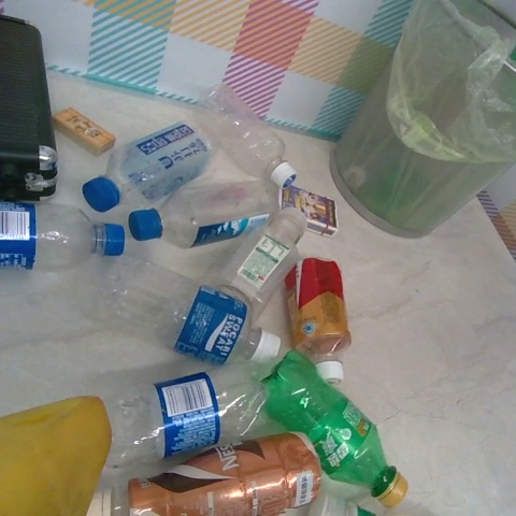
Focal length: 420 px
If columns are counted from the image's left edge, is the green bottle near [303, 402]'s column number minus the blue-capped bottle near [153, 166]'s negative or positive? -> positive
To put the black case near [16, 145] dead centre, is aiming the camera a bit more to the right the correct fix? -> no
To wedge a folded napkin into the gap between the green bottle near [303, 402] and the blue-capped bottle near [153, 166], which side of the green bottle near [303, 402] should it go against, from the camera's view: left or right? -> left
